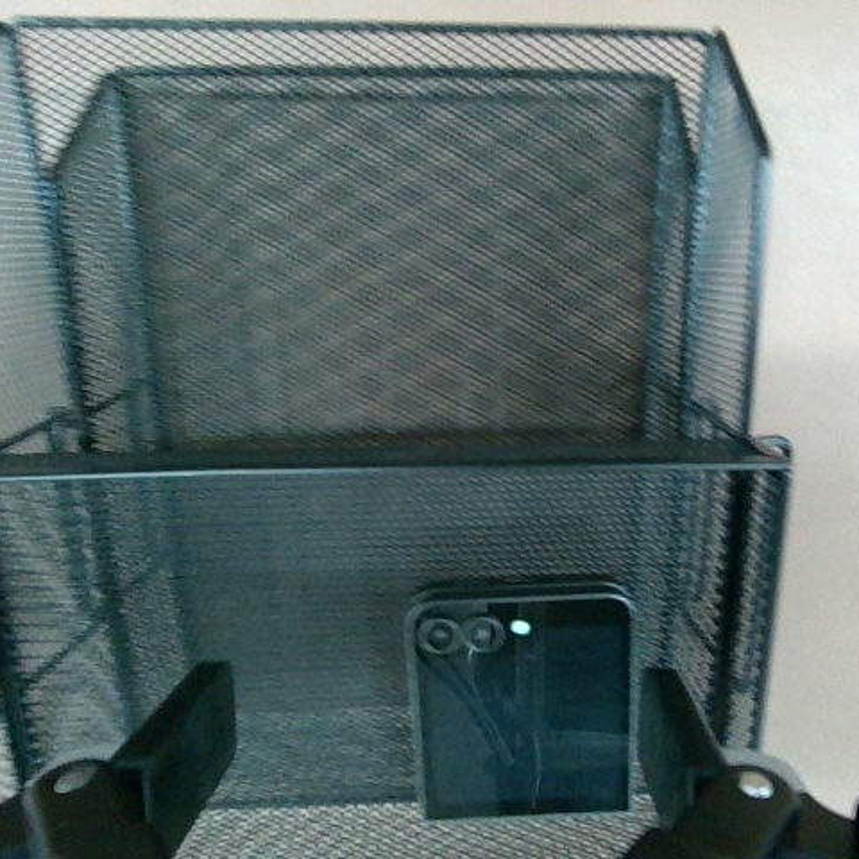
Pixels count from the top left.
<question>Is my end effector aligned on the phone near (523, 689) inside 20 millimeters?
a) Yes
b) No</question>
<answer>b)</answer>
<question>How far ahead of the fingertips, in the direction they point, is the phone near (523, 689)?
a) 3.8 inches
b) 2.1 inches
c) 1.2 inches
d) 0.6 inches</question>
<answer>b)</answer>
